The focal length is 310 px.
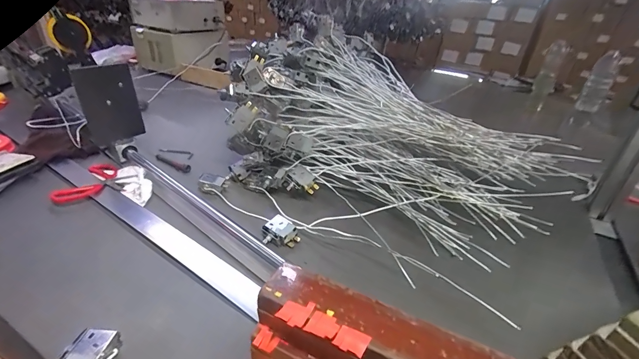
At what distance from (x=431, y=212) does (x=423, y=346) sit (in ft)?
1.041

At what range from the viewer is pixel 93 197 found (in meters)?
0.551

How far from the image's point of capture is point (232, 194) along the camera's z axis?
0.611 m

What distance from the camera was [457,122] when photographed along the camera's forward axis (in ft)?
1.967

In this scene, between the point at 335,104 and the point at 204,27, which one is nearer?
the point at 335,104

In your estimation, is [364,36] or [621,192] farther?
[364,36]

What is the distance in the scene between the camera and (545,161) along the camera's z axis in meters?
0.544

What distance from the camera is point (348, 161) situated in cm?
62.1

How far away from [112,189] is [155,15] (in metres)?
0.975

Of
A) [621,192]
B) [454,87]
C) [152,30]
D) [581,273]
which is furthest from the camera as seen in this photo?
[454,87]

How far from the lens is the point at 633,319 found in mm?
267

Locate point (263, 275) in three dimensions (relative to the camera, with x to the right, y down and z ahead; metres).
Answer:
(-0.078, 0.134, 0.439)

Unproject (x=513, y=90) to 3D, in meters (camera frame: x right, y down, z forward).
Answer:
(0.979, -0.446, 1.585)

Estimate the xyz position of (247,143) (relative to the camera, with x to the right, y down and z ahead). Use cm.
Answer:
(-14.4, -7.2, 62.6)

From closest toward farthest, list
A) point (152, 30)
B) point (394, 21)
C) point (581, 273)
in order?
1. point (581, 273)
2. point (152, 30)
3. point (394, 21)

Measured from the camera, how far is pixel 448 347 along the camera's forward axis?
0.683 feet

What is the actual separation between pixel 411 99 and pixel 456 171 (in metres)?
0.187

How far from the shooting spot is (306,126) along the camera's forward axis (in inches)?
23.36

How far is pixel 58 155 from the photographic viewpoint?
2.119ft

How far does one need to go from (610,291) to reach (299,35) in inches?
28.99

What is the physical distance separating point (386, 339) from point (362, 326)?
0.69 inches

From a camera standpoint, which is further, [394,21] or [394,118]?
[394,21]

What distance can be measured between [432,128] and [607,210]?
38.5 centimetres
